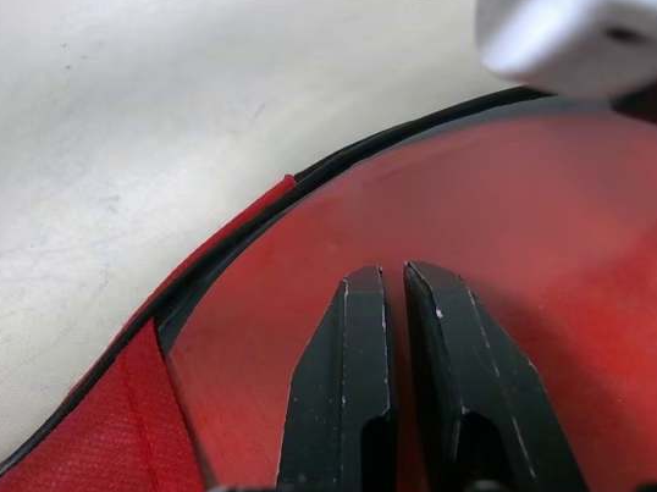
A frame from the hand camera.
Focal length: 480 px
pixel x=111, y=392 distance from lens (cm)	11
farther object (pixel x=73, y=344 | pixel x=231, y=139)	pixel x=231, y=139
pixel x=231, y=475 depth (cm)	9
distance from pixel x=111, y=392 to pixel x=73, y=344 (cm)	4
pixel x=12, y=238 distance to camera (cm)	16
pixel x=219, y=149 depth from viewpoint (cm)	17
